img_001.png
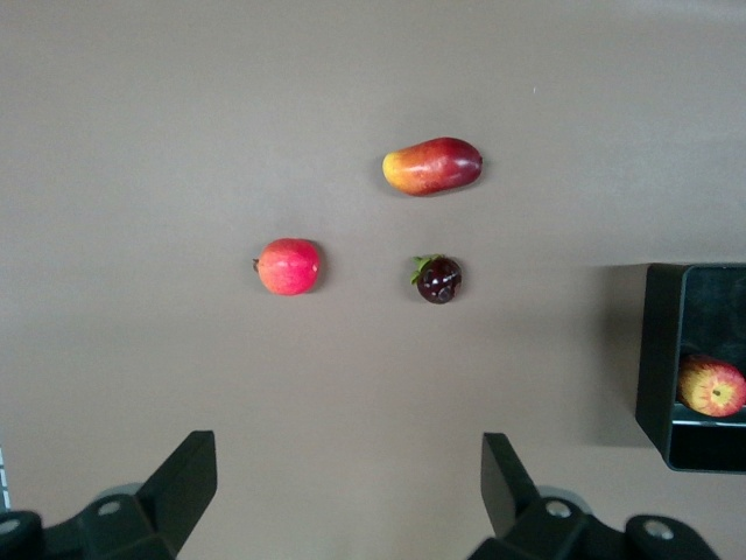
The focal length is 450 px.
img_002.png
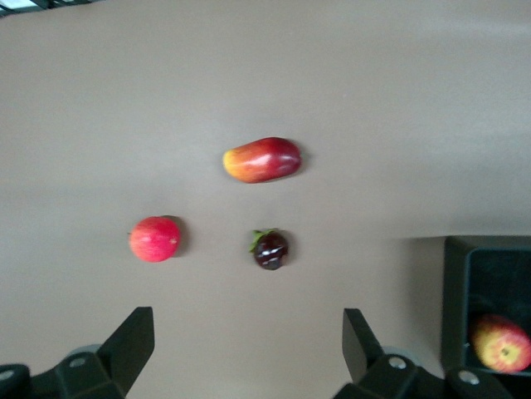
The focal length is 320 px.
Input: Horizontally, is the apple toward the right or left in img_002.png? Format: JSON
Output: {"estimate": "right"}
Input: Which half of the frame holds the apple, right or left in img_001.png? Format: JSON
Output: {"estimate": "right"}
